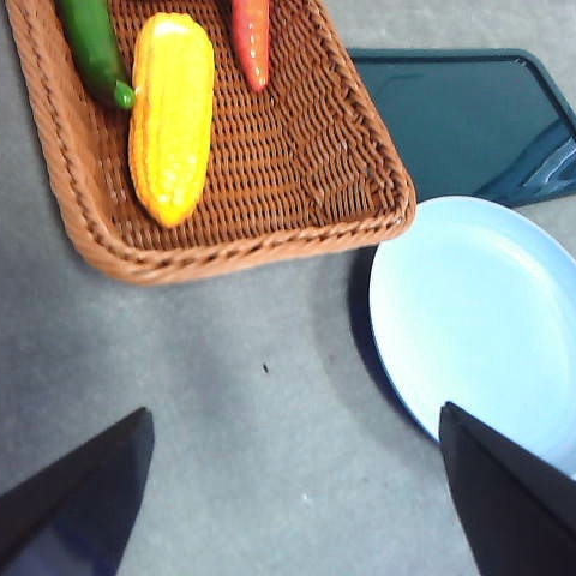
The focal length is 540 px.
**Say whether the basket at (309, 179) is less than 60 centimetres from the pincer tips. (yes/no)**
Yes

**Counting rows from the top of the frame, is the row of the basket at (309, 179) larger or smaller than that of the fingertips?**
Smaller

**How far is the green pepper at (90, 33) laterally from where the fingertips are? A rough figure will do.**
5 inches to the left

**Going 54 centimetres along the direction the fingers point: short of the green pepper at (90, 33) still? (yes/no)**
No

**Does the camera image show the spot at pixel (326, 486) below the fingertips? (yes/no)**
Yes

